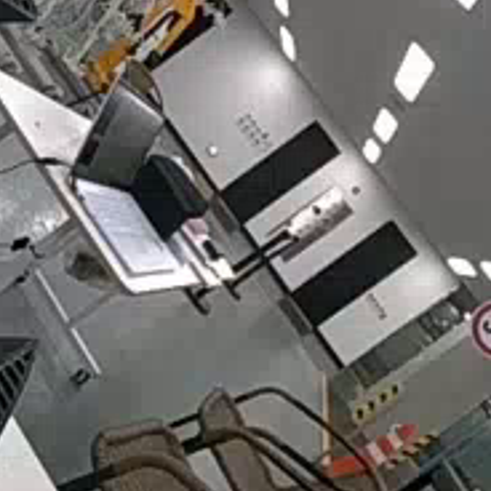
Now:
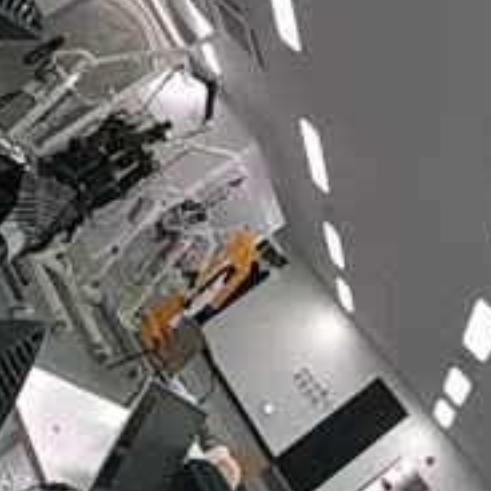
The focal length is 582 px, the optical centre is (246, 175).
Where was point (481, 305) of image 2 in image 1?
[414, 49]
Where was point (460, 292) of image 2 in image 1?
[395, 34]
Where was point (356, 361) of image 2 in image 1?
[295, 106]
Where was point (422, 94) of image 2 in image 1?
out of view
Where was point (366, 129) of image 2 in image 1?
out of view
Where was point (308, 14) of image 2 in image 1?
out of view
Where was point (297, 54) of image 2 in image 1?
out of view
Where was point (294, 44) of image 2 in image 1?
out of view
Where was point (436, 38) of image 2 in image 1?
out of view
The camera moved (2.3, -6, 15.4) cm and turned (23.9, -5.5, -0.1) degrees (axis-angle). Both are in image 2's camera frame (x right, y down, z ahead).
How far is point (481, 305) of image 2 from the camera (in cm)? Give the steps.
Same point in image 1: (414, 49)
Lens distortion: small
With the camera's turn undone = (414, 49) rotated by (-23.9, 5.5, 0.1) degrees = (477, 296)
Disparity in y = 296 - 305 = -9 px, too small to triangulate
Estimated depth ≈ 471.3 cm
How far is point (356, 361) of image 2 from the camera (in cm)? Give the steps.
Same point in image 1: (295, 106)
Lens distortion: small
With the camera's turn undone = (295, 106) rotated by (-23.9, 5.5, 0.1) degrees = (356, 356)
Disparity in y = 356 - 361 = -5 px, too small to triangulate
Estimated depth ≈ 860.2 cm
